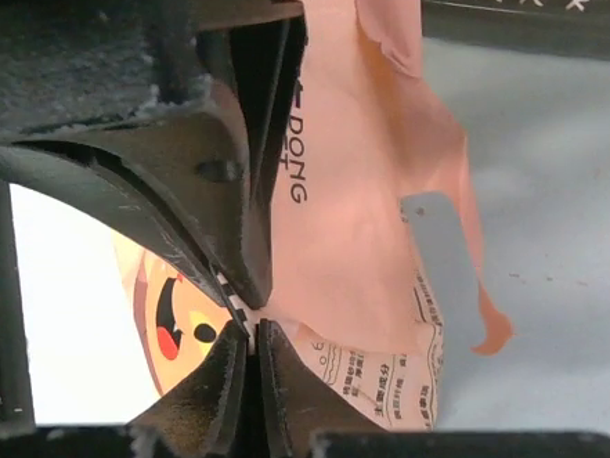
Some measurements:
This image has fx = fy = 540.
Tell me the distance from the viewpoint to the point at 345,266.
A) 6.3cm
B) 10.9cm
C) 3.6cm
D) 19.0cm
D) 19.0cm
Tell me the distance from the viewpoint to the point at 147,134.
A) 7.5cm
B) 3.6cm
A) 7.5cm
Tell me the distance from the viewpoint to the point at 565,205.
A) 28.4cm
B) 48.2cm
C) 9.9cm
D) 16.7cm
A) 28.4cm
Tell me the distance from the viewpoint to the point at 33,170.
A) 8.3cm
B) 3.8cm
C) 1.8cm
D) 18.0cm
A) 8.3cm
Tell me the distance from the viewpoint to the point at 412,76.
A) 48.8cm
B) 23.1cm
B) 23.1cm
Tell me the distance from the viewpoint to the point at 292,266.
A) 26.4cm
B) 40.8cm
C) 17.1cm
C) 17.1cm
